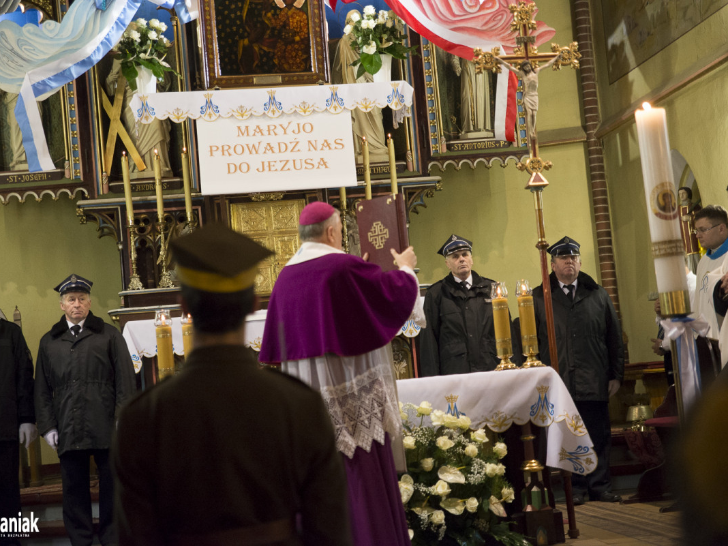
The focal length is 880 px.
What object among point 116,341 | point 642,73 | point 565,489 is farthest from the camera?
point 642,73

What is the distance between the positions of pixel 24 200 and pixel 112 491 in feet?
12.1

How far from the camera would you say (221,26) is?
24.2ft

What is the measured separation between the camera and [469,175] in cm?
905

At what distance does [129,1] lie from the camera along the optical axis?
6.55 meters

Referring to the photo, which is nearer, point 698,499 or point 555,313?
point 698,499

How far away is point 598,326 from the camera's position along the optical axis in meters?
6.39

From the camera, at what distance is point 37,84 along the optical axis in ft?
21.3

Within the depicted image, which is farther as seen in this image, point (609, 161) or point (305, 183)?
point (609, 161)

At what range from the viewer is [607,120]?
8955 millimetres

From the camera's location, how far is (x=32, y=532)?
5948 millimetres

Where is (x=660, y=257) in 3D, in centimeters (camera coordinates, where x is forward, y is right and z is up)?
(189, 63, 3)

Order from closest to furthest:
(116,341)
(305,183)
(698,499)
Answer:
(698,499) → (116,341) → (305,183)

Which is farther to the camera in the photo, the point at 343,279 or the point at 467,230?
the point at 467,230

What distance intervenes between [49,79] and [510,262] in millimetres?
4797

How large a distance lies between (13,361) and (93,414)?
0.73 m

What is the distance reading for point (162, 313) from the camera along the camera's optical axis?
478cm

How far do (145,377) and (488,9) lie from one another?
3.62 meters

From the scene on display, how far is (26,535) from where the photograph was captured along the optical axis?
19.3ft

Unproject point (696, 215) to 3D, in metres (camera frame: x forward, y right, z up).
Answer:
(5.56, 2.08, 0.36)

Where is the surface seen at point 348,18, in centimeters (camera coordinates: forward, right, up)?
(746, -13, 215)

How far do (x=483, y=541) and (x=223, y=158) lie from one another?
3.84 metres

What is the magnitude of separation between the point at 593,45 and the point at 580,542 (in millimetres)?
6168
